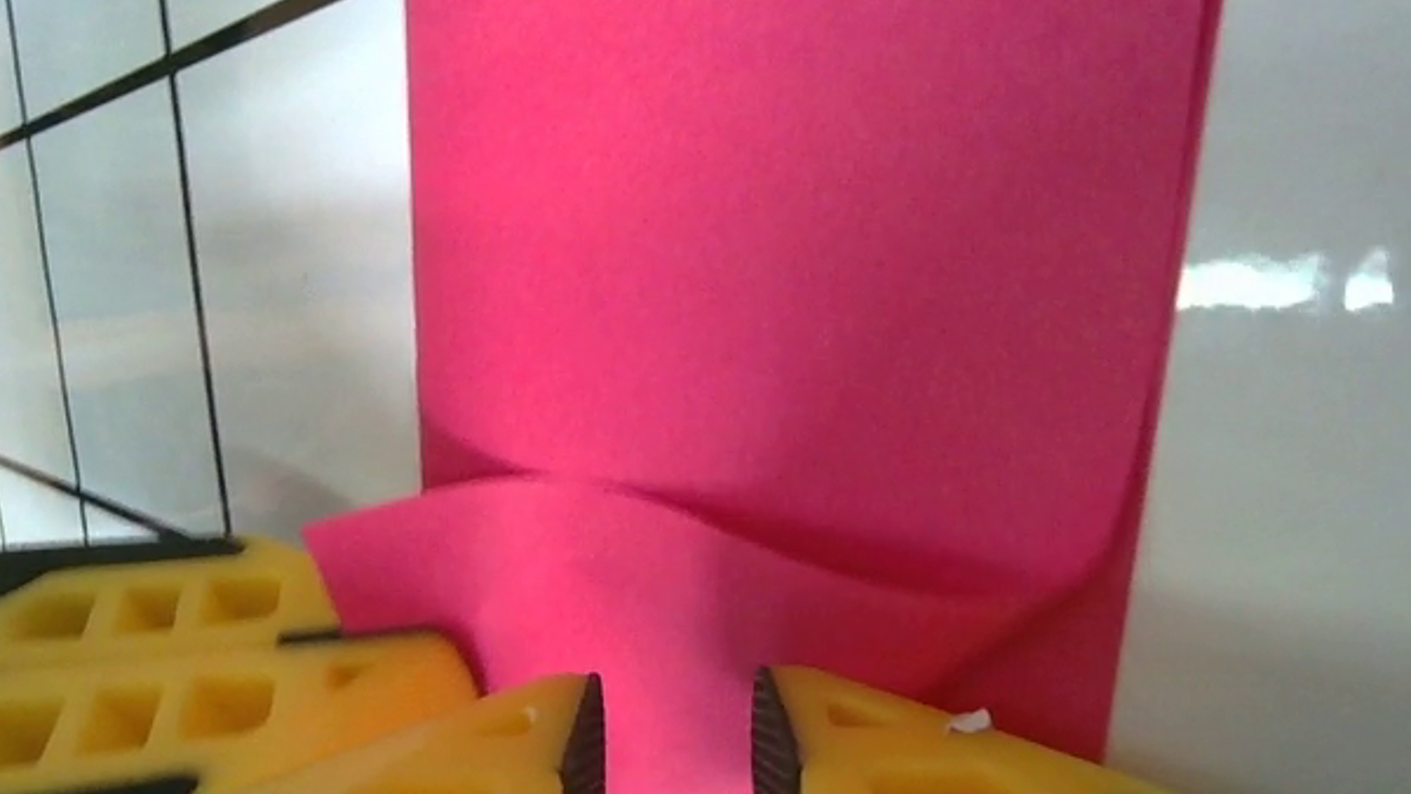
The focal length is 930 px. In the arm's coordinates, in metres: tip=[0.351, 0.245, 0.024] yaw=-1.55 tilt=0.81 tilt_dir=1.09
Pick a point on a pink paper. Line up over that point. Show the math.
Pink paper: at (808, 102)
Going straight down, the gripper lands at: (739, 686)
Gap right in the image: about 0.010 m
Gap up in the image: about 0.061 m
Image right, in the arm's axes = (cos(yaw), sin(yaw)) = (cos(-1.55), sin(-1.55)) = (0.021, -1.000)
Image up, in the arm's axes = (-sin(yaw), cos(yaw)) = (1.000, 0.021)
Move = gap right * image right + gap up * image up = 0.010 * (0.021, -1.000) + 0.061 * (1.000, 0.021) = (0.061, -0.009) m
Target = tip + move = (0.351, 0.245) + (0.061, -0.009) = (0.412, 0.236) m
Distance to move = sqrt(0.061^2 + (-0.009)^2) = 0.062 m
Lined up before the move (within 0.02 m)? 0.062 >= 0.02, so no
